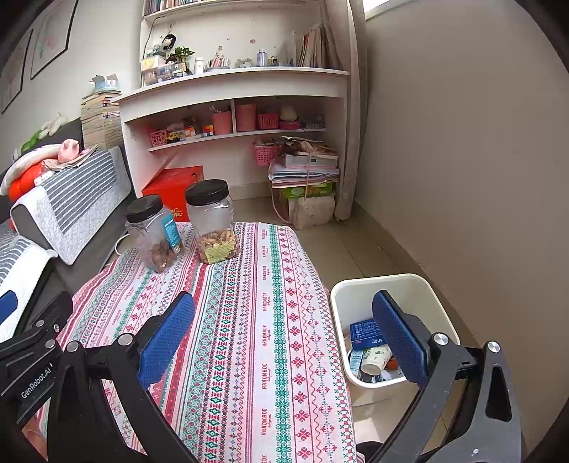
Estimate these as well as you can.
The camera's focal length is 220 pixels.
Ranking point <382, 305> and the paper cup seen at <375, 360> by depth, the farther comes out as the paper cup seen at <375, 360>.
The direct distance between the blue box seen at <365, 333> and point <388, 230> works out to 556 millimetres.
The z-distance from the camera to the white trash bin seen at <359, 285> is 421 millimetres.
